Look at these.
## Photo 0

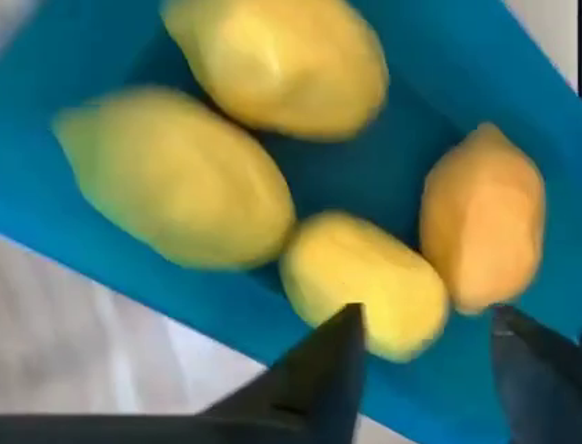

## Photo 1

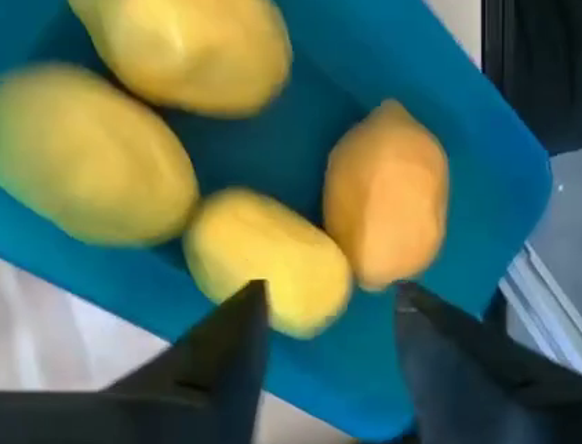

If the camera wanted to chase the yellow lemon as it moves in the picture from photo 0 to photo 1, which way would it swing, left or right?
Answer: Left.
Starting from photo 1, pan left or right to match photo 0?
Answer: Left.
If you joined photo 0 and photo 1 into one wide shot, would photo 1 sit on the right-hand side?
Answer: Yes.
